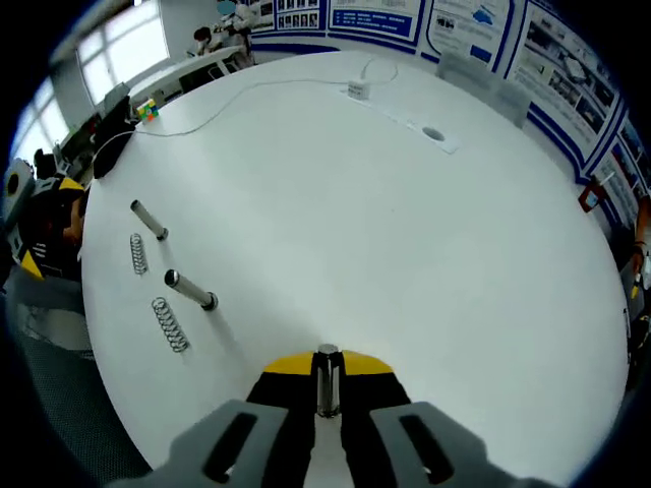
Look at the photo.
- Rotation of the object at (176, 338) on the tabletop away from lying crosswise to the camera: 45 deg
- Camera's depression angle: 61 deg
